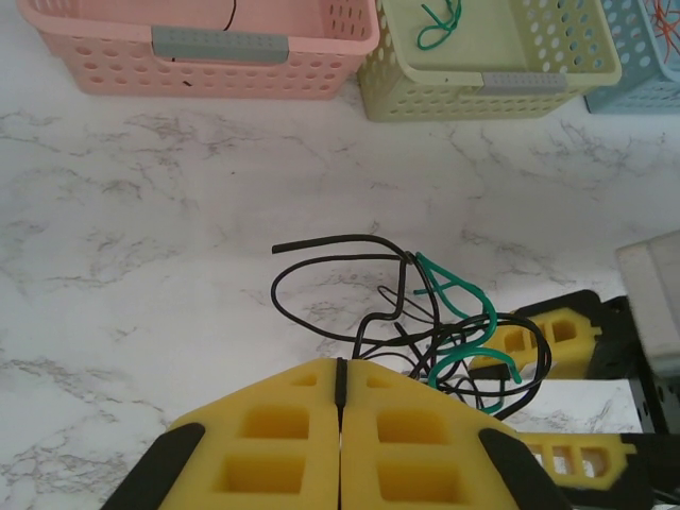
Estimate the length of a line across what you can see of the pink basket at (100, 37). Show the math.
Actual size ≈ 19.9 cm
Opposite edges: (50, 49), (373, 49)
Apparent size = 373 − 50 = 323 px
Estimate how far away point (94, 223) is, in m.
0.282
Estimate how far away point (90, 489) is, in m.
0.250
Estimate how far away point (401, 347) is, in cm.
32.3
